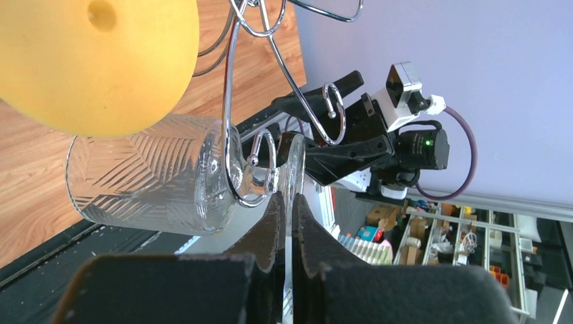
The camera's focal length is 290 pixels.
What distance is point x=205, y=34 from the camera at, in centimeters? Around 52.9 centimeters
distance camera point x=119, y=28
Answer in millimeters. Around 95 millimeters
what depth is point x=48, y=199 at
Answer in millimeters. Around 355 millimeters
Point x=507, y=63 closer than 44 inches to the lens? Yep
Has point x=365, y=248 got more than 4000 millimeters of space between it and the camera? Nope
